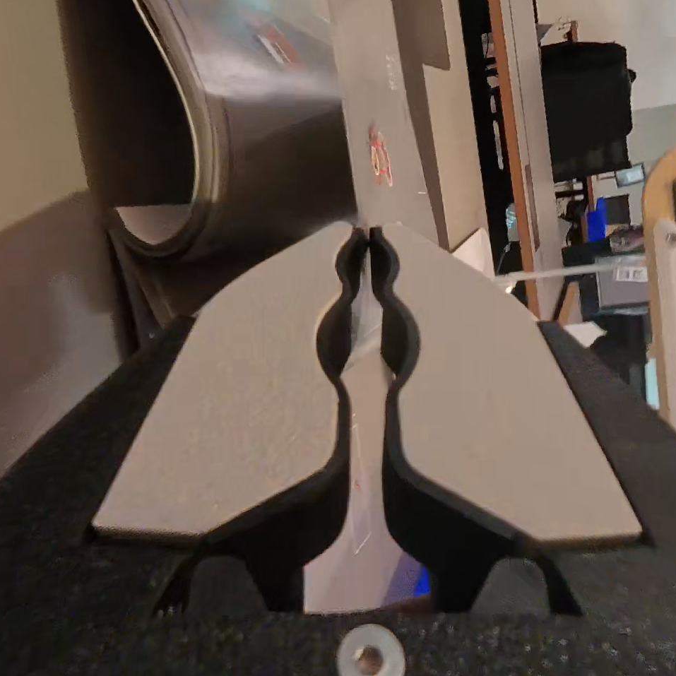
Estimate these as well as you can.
The range from the camera to pixel (624, 357) is 232.2 centimetres.
Looking through the camera, pixel (153, 506) is about 7.0 centimetres away.
Pixel (435, 553) and pixel (154, 424) are 4.0 centimetres apart.
Pixel (435, 553) lies at roughly 7.6 centimetres from the camera.
